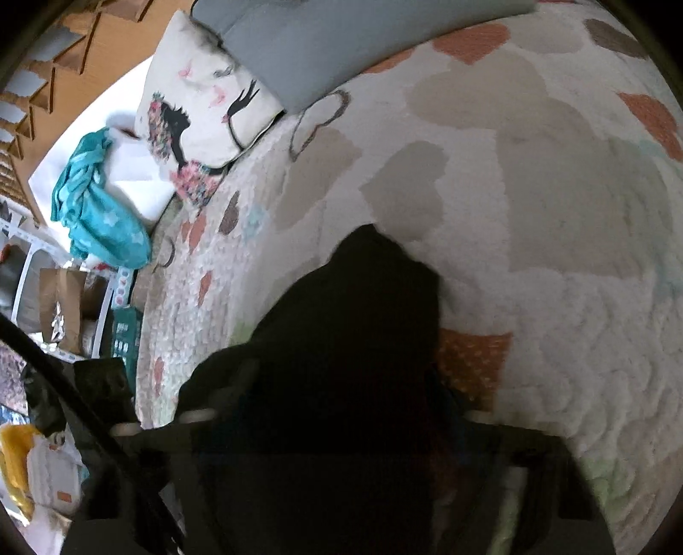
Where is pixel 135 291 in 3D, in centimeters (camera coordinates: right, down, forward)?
(-58.7, -0.8, 60.3)

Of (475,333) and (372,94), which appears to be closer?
(475,333)

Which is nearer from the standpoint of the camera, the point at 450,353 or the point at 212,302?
the point at 450,353

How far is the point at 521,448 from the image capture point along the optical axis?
51 mm

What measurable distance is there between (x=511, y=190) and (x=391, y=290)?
0.262 feet

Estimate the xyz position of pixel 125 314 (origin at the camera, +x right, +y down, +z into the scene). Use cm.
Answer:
(-58.5, 5.5, 55.2)

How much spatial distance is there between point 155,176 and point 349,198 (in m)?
0.675

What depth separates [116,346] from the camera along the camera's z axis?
0.526m

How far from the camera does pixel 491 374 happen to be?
0.299 feet

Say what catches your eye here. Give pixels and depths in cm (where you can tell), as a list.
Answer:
- teal cloth (98, 205)
- printed pillow (205, 124): 32.6 cm

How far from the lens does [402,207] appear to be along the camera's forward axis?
0.143 meters

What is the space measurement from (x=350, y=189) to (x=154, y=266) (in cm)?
67.0

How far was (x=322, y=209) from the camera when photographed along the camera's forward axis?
19.6cm

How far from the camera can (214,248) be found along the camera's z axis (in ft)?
1.266

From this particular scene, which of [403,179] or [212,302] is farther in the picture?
[212,302]

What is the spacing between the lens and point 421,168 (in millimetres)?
140

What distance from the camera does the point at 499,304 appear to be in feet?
0.319

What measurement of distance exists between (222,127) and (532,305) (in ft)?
1.470
